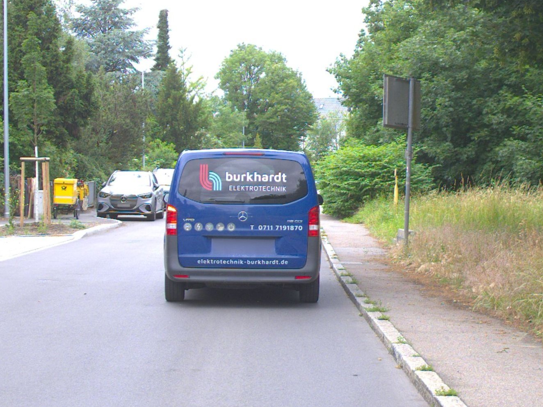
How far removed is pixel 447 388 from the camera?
960 centimetres

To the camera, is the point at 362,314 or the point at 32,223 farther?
the point at 32,223

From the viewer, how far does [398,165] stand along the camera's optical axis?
157 feet

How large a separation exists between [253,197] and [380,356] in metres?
4.13

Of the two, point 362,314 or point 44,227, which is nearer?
point 362,314

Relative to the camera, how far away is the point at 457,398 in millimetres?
9085

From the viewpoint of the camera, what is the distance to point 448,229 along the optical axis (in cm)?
2520

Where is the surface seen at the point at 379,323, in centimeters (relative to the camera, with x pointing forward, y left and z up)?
(1456, -112, -124)

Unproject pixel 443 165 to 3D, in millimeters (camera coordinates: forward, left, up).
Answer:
(48324, -5910, 1296)

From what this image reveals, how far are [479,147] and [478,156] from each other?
0.43 metres

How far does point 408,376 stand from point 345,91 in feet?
167

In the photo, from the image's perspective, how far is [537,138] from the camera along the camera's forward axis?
1934 inches

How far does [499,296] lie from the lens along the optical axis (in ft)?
52.0

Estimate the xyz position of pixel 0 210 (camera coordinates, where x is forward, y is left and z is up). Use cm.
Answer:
(4289, 828, -21)

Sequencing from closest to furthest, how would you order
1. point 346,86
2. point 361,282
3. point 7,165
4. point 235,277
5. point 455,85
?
point 235,277 < point 361,282 < point 7,165 < point 455,85 < point 346,86

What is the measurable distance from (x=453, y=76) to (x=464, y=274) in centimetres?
3011

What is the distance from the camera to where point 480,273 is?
1776 cm

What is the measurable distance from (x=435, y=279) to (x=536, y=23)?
172 inches

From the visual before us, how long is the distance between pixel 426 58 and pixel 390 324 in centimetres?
3822

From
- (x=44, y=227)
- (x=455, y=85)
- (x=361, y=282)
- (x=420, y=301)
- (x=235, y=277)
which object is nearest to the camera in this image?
(x=235, y=277)

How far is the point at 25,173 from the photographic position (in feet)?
141

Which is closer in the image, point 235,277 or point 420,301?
point 235,277

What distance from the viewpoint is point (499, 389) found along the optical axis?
9.67 metres
